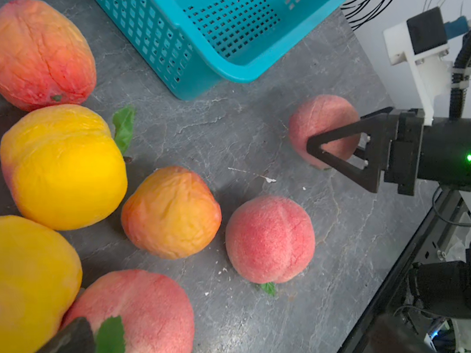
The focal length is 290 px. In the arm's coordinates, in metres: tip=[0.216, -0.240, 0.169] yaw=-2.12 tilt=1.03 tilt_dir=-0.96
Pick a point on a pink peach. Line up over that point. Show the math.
Pink peach: pixel (326, 112)
Spot straight below the gripper: (144, 321)
Error right in the picture ≈ 0.167 m
Error up in the picture ≈ 0.178 m
Picture right, in the arm's axes = (cos(yaw), sin(yaw)) = (cos(-2.12), sin(-2.12)) = (-0.522, -0.853)
Picture up, in the arm's axes = (-sin(yaw), cos(yaw)) = (0.853, -0.522)
Move = error right × picture right + error up × picture up = 0.167 × (-0.522, -0.853) + 0.178 × (0.853, -0.522) = (0.065, -0.235) m
Goal = tip + move = (0.216, -0.240) + (0.065, -0.235) = (0.281, -0.475) m
Length of the move = √(0.065² + (-0.235)²) = 0.244 m
Already lined up (within 0.02 m)? 0.244 ≥ 0.02, so no
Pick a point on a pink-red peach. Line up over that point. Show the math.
Pink-red peach: pixel (270, 240)
Spot straight below the gripper: (144, 321)
Error right in the picture ≈ 0.101 m
Error up in the picture ≈ 0.053 m
Picture right, in the arm's axes = (cos(yaw), sin(yaw)) = (cos(-2.12), sin(-2.12)) = (-0.522, -0.853)
Picture up, in the arm's axes = (-sin(yaw), cos(yaw)) = (0.853, -0.522)
Move = error right × picture right + error up × picture up = 0.101 × (-0.522, -0.853) + 0.053 × (0.853, -0.522) = (-0.008, -0.114) m
Goal = tip + move = (0.216, -0.240) + (-0.008, -0.114) = (0.208, -0.354) m
Length of the move = √((-0.008)² + (-0.114)²) = 0.114 m
Already lined up (within 0.02 m)? 0.114 ≥ 0.02, so no
